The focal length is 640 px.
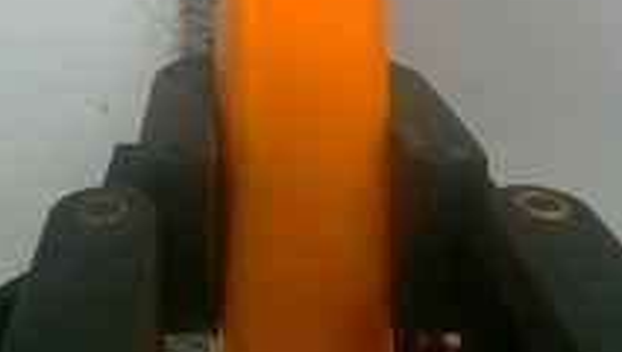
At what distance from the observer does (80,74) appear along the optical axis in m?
0.15

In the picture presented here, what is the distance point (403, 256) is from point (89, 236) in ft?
0.12

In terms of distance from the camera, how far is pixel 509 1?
141mm

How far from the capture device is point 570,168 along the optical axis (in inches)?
5.39

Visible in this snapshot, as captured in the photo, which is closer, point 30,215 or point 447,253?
point 447,253

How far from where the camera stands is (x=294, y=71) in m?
0.07

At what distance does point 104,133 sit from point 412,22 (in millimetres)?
76

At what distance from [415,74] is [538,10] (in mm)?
55

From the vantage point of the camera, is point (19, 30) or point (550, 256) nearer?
point (550, 256)

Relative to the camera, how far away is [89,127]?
0.15 m

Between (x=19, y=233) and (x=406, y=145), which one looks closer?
(x=406, y=145)

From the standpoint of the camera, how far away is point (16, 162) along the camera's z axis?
0.496ft

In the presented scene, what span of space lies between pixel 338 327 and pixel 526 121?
3.02 inches

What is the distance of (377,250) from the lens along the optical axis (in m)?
0.08

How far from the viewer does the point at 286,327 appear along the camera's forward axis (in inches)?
3.16

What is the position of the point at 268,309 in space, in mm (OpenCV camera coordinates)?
(-5, 16, 80)

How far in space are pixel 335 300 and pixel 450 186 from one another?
0.02 metres

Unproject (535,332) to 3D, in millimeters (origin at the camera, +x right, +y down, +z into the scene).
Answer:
(20, 14, 63)

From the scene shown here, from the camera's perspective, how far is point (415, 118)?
85 millimetres

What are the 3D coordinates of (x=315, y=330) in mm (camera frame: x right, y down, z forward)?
(0, 19, 81)
